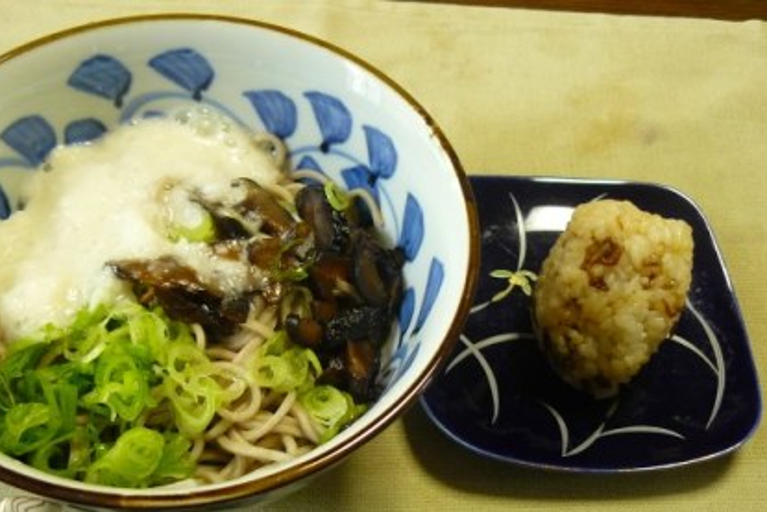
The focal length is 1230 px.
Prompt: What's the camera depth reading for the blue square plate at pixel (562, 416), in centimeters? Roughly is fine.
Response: about 38cm

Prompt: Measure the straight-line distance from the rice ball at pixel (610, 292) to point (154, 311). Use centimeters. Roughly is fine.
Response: about 14cm

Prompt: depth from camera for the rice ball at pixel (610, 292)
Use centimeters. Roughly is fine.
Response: about 38cm

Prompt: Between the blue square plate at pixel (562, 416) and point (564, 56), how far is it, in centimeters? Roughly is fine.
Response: about 17cm

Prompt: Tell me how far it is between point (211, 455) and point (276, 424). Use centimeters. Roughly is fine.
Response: about 2cm

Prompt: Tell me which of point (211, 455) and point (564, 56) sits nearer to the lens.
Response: point (211, 455)

